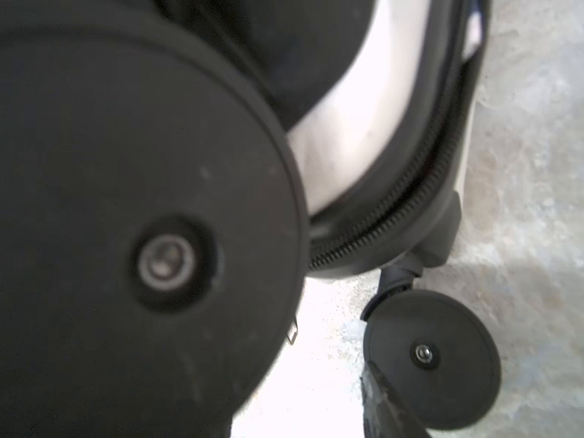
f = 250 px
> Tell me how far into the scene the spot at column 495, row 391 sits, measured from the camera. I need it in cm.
9.8 centimeters.
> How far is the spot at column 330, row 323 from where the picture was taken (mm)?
191 millimeters.
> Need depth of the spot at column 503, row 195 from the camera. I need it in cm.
15.6 centimeters.
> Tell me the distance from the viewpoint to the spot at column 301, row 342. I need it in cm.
20.0 centimeters.
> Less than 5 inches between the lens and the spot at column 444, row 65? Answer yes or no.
Yes.
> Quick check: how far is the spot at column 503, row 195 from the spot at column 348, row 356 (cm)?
14.3 centimeters.
